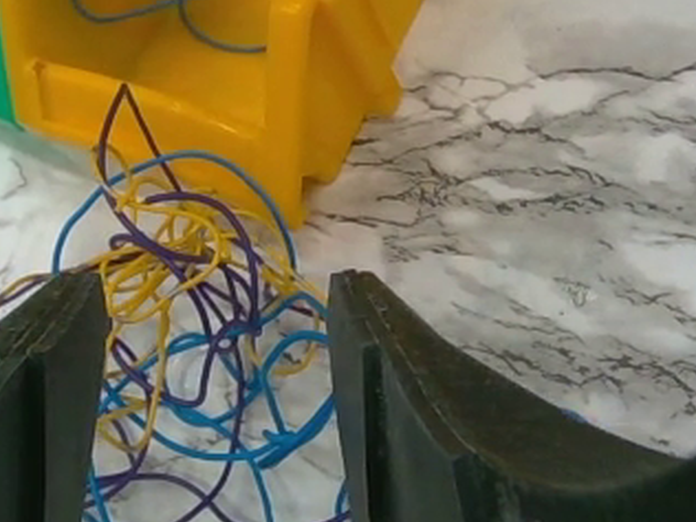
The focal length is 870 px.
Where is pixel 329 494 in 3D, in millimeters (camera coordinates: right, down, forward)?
(-6, 64, 245)

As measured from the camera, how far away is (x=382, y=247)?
0.879ft

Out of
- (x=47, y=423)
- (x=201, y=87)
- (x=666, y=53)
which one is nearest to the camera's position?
(x=47, y=423)

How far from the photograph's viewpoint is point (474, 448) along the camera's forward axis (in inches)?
3.02

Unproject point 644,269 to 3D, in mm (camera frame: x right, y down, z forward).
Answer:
(78, 2, 241)

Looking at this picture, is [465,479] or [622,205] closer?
[465,479]

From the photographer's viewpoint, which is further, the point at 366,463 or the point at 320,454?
the point at 320,454

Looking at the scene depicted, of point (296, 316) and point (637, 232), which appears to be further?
point (296, 316)

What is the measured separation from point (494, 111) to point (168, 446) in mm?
143

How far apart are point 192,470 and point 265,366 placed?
0.037 metres

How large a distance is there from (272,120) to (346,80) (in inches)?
1.40

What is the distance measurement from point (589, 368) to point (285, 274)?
0.304 feet

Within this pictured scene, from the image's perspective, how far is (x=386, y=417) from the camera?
103mm

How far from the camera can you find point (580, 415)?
233 millimetres

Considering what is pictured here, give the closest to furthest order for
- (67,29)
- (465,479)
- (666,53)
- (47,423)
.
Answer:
(465,479), (47,423), (666,53), (67,29)

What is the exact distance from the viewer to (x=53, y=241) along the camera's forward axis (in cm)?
31.0

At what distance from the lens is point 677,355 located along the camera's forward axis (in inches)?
9.08

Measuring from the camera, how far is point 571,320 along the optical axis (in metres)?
0.242

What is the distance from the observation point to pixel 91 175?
12.43 inches

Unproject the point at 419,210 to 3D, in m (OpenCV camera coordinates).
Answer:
(0.021, -0.016, 0.269)

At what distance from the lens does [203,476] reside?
0.258m

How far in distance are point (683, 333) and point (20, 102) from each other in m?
0.218

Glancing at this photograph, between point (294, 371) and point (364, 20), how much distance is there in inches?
4.11
